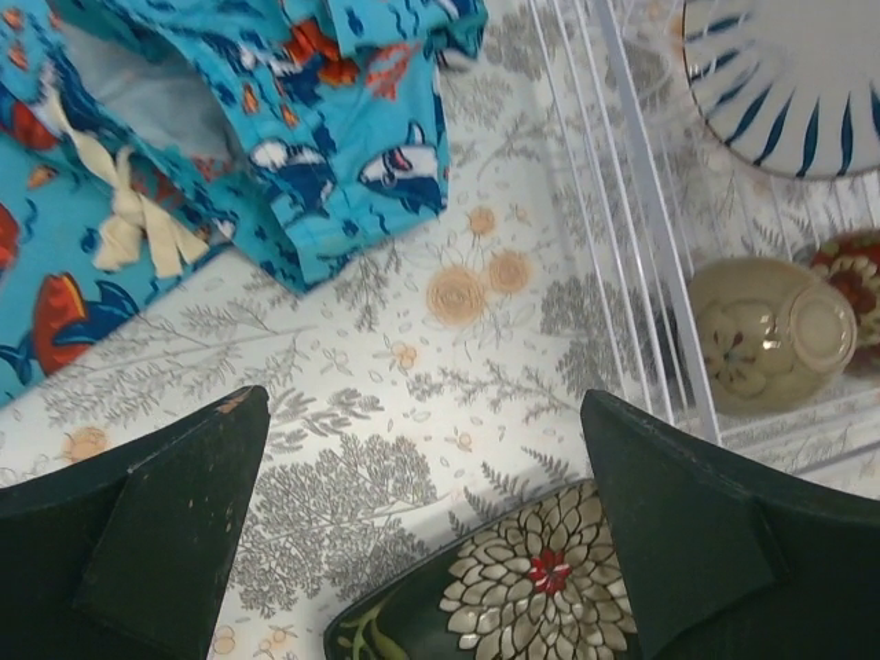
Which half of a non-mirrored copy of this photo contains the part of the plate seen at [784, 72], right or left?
right
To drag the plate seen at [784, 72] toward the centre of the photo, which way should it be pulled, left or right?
left
